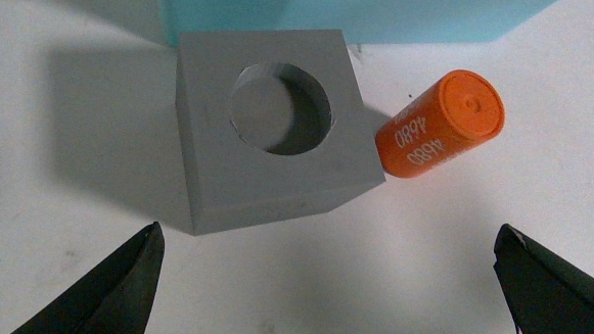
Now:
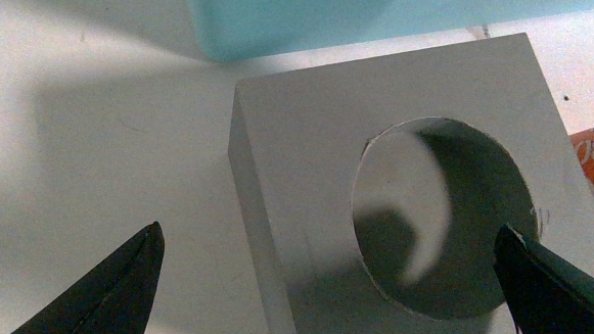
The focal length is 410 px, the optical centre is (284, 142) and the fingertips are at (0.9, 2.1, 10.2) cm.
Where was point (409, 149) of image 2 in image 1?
[273, 85]
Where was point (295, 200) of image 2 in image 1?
[202, 88]
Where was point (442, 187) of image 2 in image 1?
[290, 108]
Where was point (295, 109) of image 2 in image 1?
[208, 46]
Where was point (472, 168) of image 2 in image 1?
[308, 99]
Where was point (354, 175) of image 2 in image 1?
[235, 80]
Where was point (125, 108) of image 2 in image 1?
[108, 69]
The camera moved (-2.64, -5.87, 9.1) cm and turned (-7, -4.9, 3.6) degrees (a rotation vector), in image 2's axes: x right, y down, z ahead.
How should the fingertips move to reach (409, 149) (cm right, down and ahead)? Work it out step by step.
Match in image 1: (273, 85)
Lens distortion: small
Without the rotation = (273, 85) rotated by (7, 4.9, -3.6) degrees = (303, 32)
Parallax in y = 32 − 149 = -117 px
Pixels from centre = 32 − 142 = -110 px
Depth = (focal length × move down − pixels from centre × move ahead) ÷ parallax = (410 × (-5.87) − (-110) × 9.1) ÷ (-117) = (-2406.7 − (-1001)) ÷ (-117) = -1405.7 ÷ (-117) = 12.0 cm
Right of the camera = (x − centre x) × depth ÷ focal length = (409 − 284) × 12.0 ÷ 410 = 3.7 cm
Down from the camera = (y − centre y) × depth ÷ focal length = (149 − 142) × 12.0 ÷ 410 = 0.2 cm
From the fingertips = (right, down, depth) − fingertips = (3.7, 0.2, 12.0) − (0.9, 2.1, 10.2) = (2.8, -1.9, 1.8) cm
If I closed now, would that point be between the fingertips? no
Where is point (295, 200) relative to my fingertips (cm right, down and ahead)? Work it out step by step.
Match in image 1: (202, 88)
Lens distortion: small
Without the rotation = (202, 88) rotated by (7, 4.9, -3.6) degrees = (232, 41)
Parallax in y = 41 − 200 = -159 px
Pixels from centre = 41 − 142 = -101 px
Depth = (focal length × move down − pixels from centre × move ahead) ÷ parallax = (410 × (-5.87) − (-101) × 9.1) ÷ (-159) = (-2406.7 − (-919.1)) ÷ (-159) = -1487.6 ÷ (-159) = 9.4 cm
Right of the camera = (x − centre x) × depth ÷ focal length = (295 − 284) × 9.4 ÷ 410 = 0.3 cm
Down from the camera = (y − centre y) × depth ÷ focal length = (200 − 142) × 9.4 ÷ 410 = 1.3 cm
From the fingertips = (right, down, depth) − fingertips = (0.3, 1.3, 9.4) − (0.9, 2.1, 10.2) = (-0.6, -0.8, -0.8) cm
If I closed now, would that point be between the fingertips? maybe
